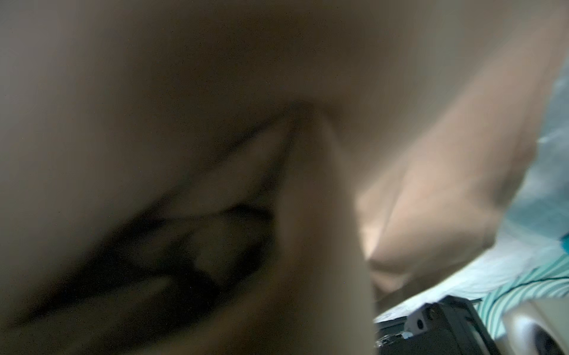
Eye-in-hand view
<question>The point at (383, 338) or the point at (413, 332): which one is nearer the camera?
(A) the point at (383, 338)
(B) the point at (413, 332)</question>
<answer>(B) the point at (413, 332)</answer>
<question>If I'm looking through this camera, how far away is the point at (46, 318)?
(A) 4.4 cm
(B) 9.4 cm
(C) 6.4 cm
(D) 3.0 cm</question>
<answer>(C) 6.4 cm</answer>
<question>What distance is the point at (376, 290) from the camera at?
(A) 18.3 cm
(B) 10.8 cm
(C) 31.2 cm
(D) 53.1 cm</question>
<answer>(A) 18.3 cm</answer>
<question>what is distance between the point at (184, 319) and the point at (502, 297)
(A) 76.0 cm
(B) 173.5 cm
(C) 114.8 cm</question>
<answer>(A) 76.0 cm</answer>
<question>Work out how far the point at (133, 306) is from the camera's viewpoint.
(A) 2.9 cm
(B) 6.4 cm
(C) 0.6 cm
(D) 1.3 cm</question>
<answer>(B) 6.4 cm</answer>
